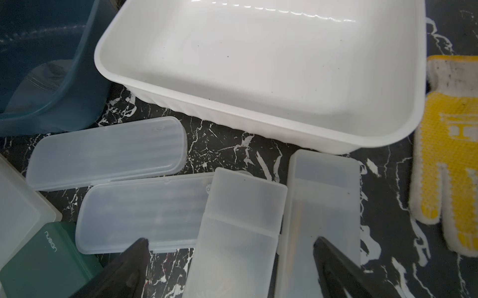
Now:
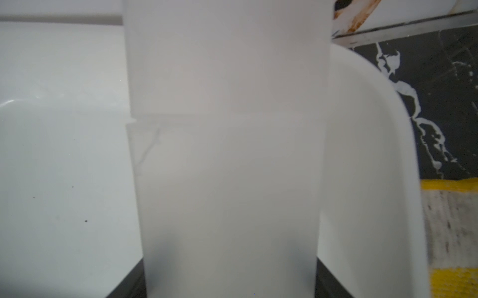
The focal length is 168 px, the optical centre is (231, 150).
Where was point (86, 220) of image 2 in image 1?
[229, 54]
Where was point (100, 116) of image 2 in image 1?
[242, 11]
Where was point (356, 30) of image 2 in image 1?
out of view
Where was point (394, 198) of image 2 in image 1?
[411, 16]
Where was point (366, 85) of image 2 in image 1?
out of view
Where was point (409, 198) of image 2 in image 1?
[418, 9]
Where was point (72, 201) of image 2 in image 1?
[223, 45]
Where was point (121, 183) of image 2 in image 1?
[250, 40]
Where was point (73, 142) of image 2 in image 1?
[226, 21]
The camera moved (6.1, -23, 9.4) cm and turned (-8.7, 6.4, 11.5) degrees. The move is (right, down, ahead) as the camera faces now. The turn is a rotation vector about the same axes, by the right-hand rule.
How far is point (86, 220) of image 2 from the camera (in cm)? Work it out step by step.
In image 1: (229, 54)
Lens distortion: small, but non-square pixels can throw off triangulation
Depth by eye ≈ 14.3 cm
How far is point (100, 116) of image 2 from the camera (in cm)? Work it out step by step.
In image 1: (242, 11)
Lens distortion: small, but non-square pixels can throw off triangulation
Depth by eye ≈ 15.3 cm
